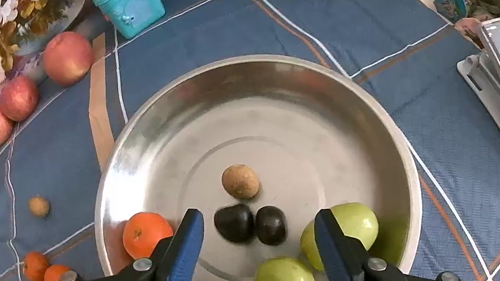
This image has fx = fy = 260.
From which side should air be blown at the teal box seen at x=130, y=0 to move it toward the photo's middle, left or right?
Left.
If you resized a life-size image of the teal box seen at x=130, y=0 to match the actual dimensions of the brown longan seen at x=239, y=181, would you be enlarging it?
No.
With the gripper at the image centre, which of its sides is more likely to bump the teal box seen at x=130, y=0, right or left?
Left.
